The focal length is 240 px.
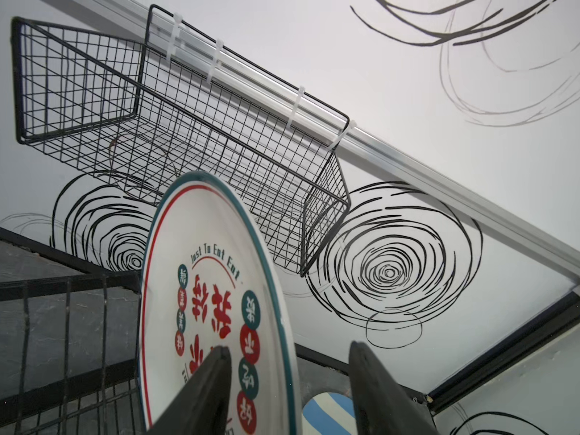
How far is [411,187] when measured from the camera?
0.39m

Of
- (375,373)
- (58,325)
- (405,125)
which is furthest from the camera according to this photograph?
(58,325)

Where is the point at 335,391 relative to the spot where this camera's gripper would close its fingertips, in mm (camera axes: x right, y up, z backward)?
(93, -279, -401)

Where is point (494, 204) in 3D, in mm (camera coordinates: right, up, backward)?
(314, 19, -373)

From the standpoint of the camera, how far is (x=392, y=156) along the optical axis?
1.078ft

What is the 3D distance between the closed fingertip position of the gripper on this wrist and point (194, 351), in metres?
0.07

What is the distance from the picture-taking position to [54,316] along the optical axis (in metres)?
0.38

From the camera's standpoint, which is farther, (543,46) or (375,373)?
(543,46)

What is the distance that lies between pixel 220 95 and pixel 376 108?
209mm

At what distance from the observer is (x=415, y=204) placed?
0.40 meters

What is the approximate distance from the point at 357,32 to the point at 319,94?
3.00 inches

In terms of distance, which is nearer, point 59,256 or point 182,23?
point 182,23

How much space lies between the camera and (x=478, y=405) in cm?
52.9

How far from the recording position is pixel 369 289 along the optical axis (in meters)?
0.48

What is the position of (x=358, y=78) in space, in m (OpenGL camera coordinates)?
(0.090, 0.170, -0.318)

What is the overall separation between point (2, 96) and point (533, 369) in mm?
1018

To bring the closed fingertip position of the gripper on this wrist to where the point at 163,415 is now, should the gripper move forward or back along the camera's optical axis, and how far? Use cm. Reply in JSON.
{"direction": "back", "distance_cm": 3.3}

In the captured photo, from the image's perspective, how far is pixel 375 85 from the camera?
32.0cm

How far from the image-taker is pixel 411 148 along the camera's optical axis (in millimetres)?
353

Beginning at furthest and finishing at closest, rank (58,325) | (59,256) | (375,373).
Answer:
(59,256) > (58,325) > (375,373)

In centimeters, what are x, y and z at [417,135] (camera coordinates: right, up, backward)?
(18.1, 10.8, -34.4)

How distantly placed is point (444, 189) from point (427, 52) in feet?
0.56

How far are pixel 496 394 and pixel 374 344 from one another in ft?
0.84

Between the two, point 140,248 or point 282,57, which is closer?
point 282,57

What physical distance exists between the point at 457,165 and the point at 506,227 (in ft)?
0.39

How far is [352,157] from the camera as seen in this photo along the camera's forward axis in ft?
1.21

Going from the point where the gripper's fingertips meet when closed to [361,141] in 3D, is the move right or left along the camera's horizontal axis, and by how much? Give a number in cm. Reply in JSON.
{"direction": "right", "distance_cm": 9.6}
